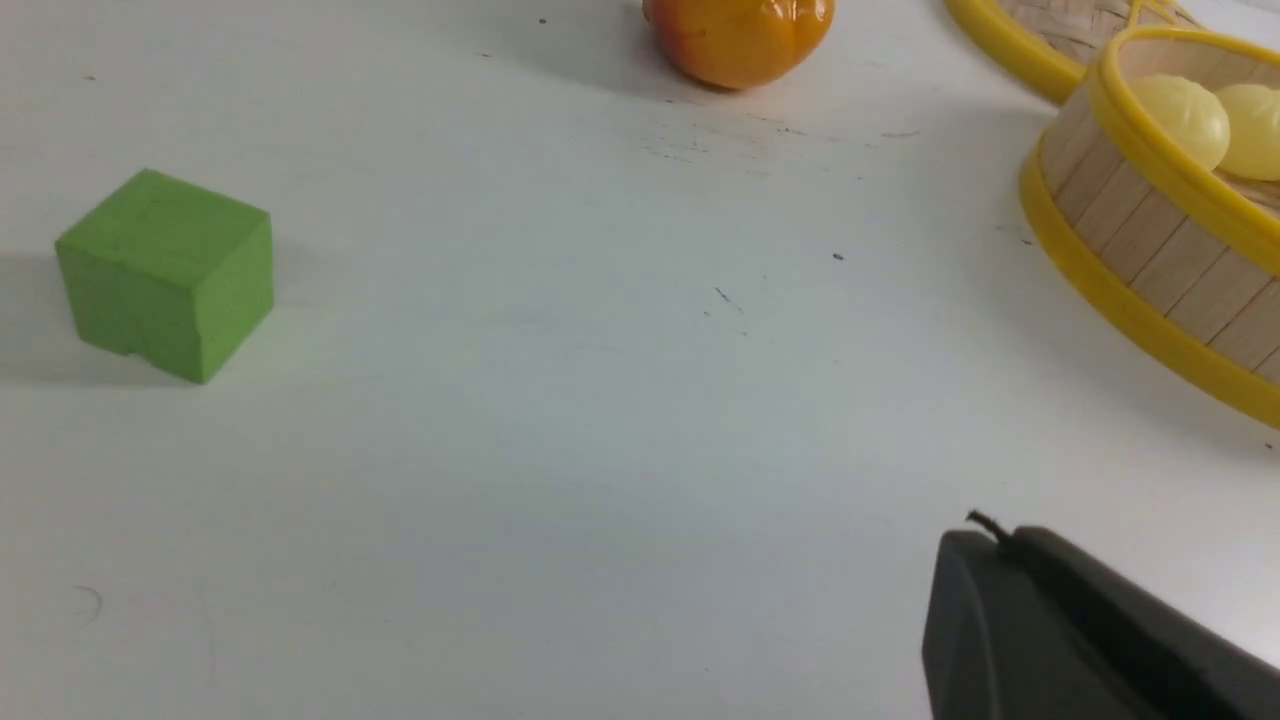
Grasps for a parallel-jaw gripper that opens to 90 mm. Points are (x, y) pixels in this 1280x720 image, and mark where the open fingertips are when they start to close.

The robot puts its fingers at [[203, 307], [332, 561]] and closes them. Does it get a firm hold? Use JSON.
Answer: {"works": false, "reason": "finger_hits_object"}

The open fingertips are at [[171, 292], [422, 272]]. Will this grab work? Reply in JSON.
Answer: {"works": false, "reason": "finger_hits_object"}

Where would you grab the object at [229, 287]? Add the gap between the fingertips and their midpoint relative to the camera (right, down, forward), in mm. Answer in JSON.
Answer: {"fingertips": [[28, 312], [313, 296]], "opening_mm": 66, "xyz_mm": [-121, -18, 237]}

